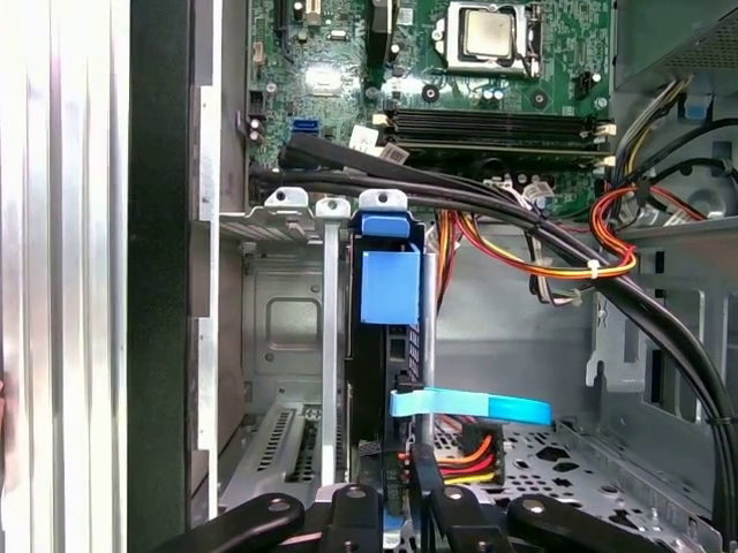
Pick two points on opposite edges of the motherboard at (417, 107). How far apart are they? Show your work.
True span ≈ 24.3 cm
Edges: (248, 107), (608, 107)
Span in pixels = 608 − 248 = 360 px
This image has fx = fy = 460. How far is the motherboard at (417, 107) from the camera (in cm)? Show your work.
Depth = focal length × true span ÷ span in pixels = 460 × 24.3 ÷ 360 = 31.1 cm
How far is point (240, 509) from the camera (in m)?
0.10
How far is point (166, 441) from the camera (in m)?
0.14
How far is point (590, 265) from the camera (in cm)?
22.6
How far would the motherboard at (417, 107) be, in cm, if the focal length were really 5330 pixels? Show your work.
Depth = focal length × true span ÷ span in pixels = 5330 × 24.3 ÷ 360 = 359.8 cm
